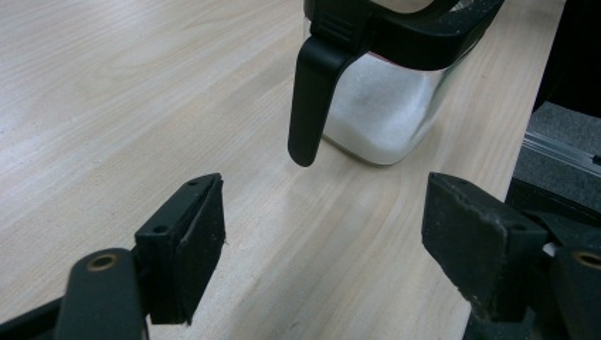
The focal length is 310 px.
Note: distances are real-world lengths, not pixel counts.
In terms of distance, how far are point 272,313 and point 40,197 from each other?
0.128 metres

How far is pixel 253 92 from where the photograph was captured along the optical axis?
0.694 ft

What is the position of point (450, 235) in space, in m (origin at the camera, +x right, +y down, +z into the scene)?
(0.042, 0.019, 0.085)

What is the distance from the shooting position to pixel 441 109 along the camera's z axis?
8.40 inches

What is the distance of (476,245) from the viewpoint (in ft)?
0.241

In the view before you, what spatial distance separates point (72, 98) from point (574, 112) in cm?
141.2

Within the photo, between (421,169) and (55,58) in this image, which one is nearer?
(421,169)

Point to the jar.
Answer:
[386, 106]

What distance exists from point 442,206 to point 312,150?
0.219ft

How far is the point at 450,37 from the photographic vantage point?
0.375ft

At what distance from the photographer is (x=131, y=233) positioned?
5.67 inches

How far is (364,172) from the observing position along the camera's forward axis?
0.579ft

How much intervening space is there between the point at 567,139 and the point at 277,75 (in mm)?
1157

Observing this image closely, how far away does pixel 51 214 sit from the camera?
0.146m

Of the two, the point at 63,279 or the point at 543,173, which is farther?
the point at 543,173

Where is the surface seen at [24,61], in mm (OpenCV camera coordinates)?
(-193, -76, 214)

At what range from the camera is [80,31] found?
243mm

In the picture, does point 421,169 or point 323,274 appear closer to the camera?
point 323,274
